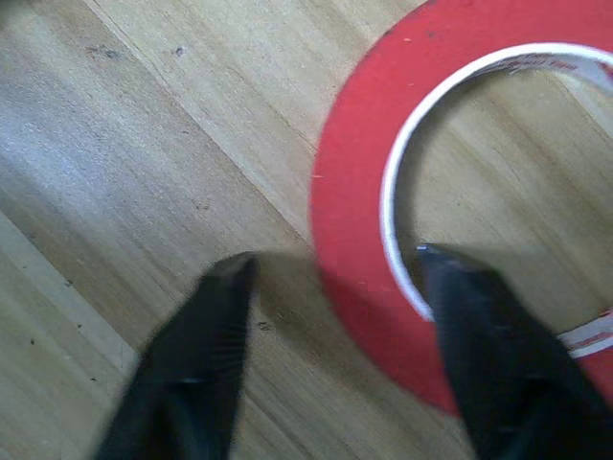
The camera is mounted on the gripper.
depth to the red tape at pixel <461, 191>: 104 millimeters
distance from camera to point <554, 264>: 105 millimeters
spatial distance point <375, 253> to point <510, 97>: 57 millimeters
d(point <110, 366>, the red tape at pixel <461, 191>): 113 millimeters
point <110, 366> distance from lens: 110 millimeters
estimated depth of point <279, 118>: 105 millimeters
